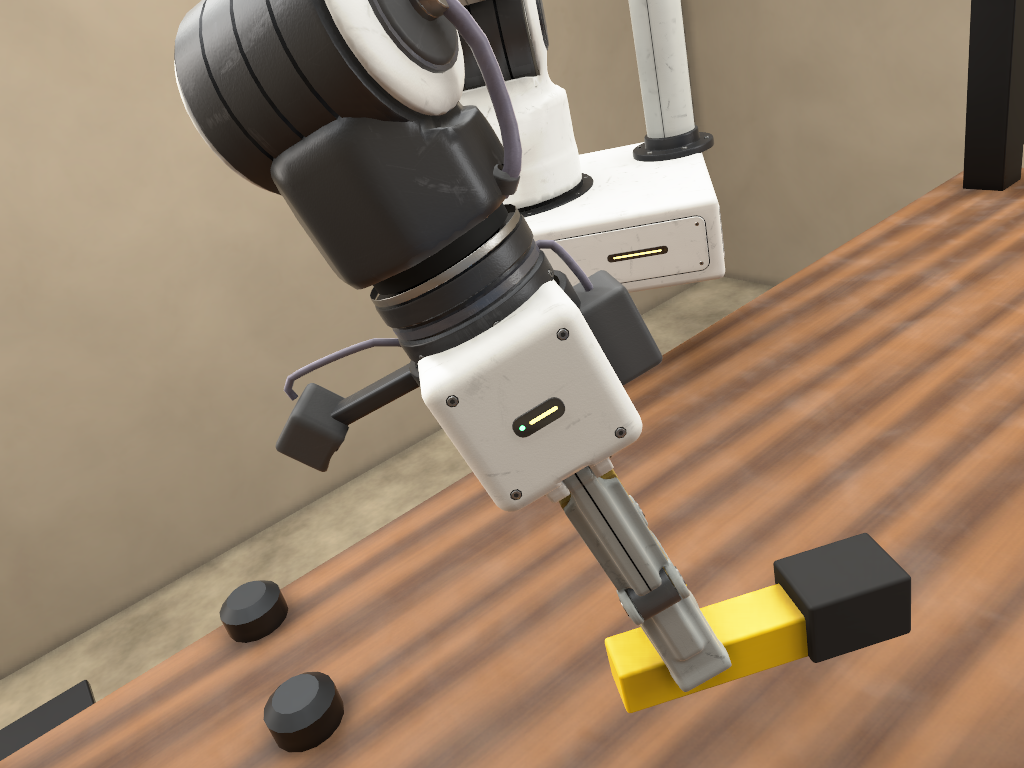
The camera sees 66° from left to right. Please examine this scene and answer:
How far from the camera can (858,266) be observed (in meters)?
0.898

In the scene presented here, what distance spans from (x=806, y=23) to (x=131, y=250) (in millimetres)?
1794

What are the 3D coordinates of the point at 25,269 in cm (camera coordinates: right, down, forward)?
(-96.3, -22.7, 154.7)

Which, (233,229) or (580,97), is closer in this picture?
(233,229)

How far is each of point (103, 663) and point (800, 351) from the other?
1.617 metres

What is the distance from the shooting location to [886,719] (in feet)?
1.343

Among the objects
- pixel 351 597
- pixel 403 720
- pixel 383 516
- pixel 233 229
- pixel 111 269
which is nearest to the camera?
pixel 403 720

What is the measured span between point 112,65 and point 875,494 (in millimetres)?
1606

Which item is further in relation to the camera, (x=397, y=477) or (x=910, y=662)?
(x=397, y=477)

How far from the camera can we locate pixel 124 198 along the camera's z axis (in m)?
1.618

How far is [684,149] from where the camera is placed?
0.838 meters

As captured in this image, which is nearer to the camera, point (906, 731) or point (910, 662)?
point (906, 731)

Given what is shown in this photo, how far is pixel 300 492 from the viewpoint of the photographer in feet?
6.676

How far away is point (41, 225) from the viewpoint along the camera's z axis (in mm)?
1544

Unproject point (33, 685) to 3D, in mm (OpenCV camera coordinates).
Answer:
(-1026, 647, 1676)

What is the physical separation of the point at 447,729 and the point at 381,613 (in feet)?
0.402

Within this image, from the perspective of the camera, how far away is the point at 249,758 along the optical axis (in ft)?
1.574

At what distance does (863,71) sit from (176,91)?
66.07 inches

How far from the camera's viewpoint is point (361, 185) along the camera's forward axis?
23.8 centimetres

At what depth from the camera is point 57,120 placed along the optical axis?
1515 millimetres

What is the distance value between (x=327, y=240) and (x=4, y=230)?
1577mm

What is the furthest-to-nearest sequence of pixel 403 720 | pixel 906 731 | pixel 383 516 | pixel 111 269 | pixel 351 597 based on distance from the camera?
1. pixel 383 516
2. pixel 111 269
3. pixel 351 597
4. pixel 403 720
5. pixel 906 731

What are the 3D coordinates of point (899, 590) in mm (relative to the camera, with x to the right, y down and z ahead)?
(176, 94, 355)
